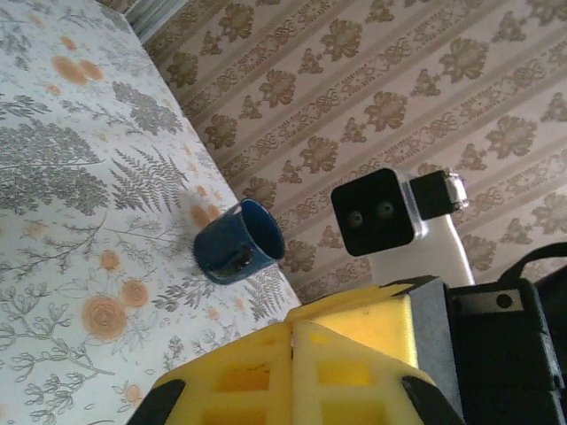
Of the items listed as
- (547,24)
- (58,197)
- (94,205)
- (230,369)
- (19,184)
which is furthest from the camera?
(547,24)

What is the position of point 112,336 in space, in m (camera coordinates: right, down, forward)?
(-0.145, 0.103, 0.284)

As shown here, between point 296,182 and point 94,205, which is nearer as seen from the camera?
point 94,205

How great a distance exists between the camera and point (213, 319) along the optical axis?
0.40 metres

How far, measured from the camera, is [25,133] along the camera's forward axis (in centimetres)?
31.5

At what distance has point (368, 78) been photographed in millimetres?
573

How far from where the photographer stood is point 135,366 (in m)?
0.29

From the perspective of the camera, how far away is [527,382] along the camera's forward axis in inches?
4.83

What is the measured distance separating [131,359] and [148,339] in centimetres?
2.6

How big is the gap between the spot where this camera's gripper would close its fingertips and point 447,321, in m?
0.07

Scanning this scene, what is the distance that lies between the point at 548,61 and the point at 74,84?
649 mm

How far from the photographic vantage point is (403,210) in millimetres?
173

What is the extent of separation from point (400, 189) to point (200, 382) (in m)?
0.14

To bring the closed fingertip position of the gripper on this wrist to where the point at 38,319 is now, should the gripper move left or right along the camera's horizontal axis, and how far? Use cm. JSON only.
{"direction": "left", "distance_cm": 17.9}

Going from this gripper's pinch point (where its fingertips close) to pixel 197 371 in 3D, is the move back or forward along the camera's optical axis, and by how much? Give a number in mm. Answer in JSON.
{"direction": "back", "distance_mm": 27}

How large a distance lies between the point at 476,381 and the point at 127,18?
0.76m

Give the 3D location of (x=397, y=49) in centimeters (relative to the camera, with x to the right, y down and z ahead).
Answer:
(17.9, -26.5, 55.4)

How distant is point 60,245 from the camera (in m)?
0.29

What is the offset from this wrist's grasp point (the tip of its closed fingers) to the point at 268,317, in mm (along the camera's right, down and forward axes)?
(-27, 117, 405)

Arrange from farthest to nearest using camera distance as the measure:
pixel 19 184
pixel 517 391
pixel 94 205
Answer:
pixel 94 205
pixel 19 184
pixel 517 391

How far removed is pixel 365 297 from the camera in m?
0.12

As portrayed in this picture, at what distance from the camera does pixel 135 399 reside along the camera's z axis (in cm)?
27.2

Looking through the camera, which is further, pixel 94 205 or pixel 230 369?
pixel 94 205

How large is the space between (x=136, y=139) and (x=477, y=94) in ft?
1.68

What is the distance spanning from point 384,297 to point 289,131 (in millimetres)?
540

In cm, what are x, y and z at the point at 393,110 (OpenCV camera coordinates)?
(17.8, -17.1, 57.1)

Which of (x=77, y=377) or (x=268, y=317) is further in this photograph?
(x=268, y=317)
